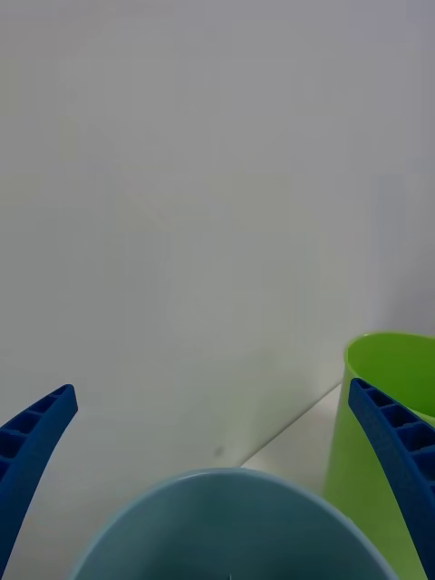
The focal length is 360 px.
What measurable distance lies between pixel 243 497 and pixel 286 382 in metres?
0.312

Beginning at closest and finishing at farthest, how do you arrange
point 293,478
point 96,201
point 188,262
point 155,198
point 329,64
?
1. point 96,201
2. point 155,198
3. point 188,262
4. point 329,64
5. point 293,478

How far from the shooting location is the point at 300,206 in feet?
1.403

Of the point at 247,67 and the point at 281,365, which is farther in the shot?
the point at 281,365

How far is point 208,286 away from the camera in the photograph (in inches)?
14.27

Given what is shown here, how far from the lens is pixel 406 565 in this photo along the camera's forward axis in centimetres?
34.9

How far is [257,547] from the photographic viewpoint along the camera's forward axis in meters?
0.242

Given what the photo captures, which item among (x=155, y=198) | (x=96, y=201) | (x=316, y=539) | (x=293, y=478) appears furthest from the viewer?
(x=293, y=478)

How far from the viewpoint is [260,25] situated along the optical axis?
1.020ft

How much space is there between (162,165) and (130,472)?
301 mm

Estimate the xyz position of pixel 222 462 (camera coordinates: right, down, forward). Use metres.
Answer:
(0.009, 0.232, 0.482)

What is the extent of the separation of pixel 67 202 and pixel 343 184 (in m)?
0.369

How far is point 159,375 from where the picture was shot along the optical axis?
13.79 inches

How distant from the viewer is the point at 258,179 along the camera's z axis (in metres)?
0.366

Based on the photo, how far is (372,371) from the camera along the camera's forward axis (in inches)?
17.04

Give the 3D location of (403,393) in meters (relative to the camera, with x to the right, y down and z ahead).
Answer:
(0.233, 0.127, 0.440)

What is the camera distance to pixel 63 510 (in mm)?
320

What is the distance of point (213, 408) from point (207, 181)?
26.1 cm

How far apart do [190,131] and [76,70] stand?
9.8cm

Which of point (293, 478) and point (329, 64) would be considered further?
point (293, 478)

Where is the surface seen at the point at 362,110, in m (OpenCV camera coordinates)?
(0.188, -0.234, 0.455)

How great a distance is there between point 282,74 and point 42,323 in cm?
31.5

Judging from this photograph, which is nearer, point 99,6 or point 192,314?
point 99,6
